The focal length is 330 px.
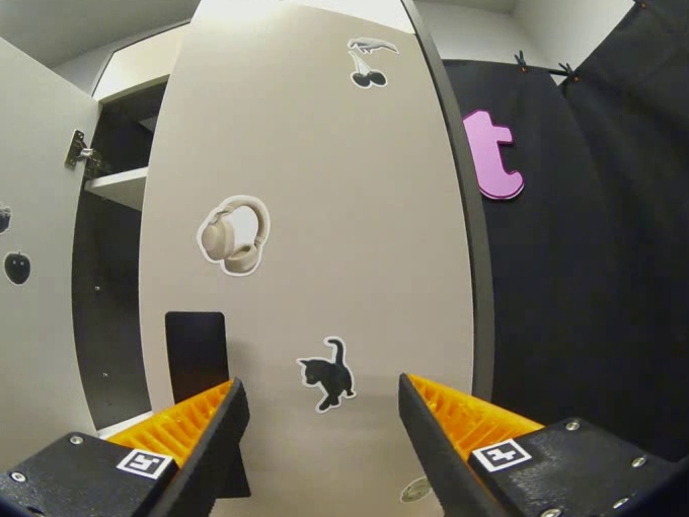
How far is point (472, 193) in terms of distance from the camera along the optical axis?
0.892 feet

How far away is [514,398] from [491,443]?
0.732m

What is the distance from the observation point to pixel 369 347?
0.238 m

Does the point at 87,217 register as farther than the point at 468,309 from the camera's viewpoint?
Yes

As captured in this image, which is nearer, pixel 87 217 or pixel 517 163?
pixel 87 217

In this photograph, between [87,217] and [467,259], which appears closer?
[467,259]

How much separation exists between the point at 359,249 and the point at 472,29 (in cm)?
175.2

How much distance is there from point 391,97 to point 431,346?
0.255 metres

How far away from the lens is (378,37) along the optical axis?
0.279m

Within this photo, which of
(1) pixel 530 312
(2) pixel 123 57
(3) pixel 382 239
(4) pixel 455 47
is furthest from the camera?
(4) pixel 455 47

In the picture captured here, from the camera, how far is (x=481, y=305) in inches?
10.26

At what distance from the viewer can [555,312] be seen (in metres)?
0.649

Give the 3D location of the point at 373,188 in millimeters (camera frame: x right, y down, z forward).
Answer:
(24, -63, 253)

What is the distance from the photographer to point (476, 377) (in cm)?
25.4

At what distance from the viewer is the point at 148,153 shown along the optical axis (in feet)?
1.600

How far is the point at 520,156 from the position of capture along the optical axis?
0.711m

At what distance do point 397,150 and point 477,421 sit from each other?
0.239 metres

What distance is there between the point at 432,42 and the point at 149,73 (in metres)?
0.398

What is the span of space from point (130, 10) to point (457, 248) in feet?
7.167

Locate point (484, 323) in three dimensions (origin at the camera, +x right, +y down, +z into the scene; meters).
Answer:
(0.123, 0.067, 0.260)

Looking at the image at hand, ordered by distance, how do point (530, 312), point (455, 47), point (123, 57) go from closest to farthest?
point (123, 57)
point (530, 312)
point (455, 47)

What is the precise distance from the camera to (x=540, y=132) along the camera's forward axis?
0.710 m

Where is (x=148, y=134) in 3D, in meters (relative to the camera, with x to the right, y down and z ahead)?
(-0.364, -0.257, 0.481)
